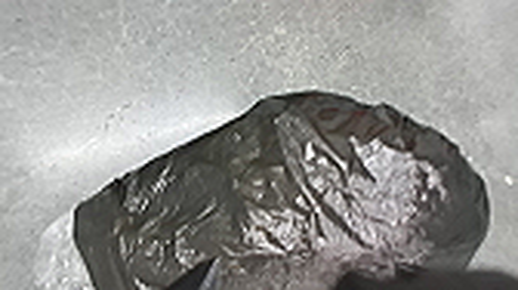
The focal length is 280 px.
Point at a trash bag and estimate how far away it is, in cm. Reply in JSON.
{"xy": [322, 189], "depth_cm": 18.5}
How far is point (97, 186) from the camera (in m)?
0.325
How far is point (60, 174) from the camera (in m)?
0.316
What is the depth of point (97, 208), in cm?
20.2
